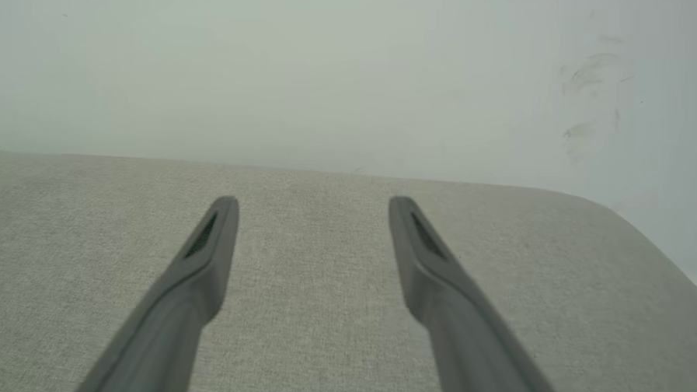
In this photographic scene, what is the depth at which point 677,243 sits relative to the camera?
2.539ft

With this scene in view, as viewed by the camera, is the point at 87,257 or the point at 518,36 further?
the point at 518,36

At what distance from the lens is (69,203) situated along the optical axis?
367mm

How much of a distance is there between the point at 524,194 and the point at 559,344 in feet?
0.829

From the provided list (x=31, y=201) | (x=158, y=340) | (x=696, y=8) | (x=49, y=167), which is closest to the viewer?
(x=158, y=340)

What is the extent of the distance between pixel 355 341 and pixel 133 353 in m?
0.222

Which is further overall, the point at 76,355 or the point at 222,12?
the point at 222,12

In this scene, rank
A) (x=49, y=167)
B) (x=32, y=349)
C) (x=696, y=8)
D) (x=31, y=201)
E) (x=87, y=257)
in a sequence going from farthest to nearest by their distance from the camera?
(x=696, y=8) > (x=49, y=167) > (x=31, y=201) > (x=87, y=257) > (x=32, y=349)

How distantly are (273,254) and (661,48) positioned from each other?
650 millimetres

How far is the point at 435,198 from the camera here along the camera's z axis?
0.457 m

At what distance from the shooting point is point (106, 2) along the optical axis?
21.94 inches

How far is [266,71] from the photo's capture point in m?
0.613

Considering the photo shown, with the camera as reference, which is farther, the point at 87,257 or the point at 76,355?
the point at 87,257

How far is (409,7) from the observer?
56.1 centimetres

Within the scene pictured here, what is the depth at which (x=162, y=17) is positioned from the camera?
0.569 meters

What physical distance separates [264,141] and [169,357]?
64.1 cm

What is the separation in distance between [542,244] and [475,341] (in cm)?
37.3

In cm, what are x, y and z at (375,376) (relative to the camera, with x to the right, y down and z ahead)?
(1.7, 11.6, 24.8)

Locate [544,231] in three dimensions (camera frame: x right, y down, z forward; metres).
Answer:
(0.207, 0.037, 0.423)

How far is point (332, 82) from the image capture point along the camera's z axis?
62.0cm

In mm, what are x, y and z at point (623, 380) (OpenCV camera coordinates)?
(188, 126, 272)

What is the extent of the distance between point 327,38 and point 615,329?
50.6 centimetres

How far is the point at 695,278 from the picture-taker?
819 mm
